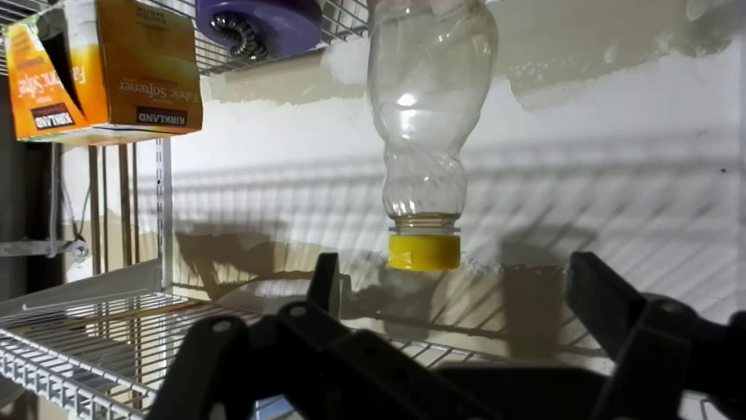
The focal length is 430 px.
[INFO] greater camera distance (the bottle seen at (433, 35), the orange carton): The orange carton
[INFO] est. distance the bottle seen at (433, 35) to the yellow cap seen at (426, 252): 4 inches
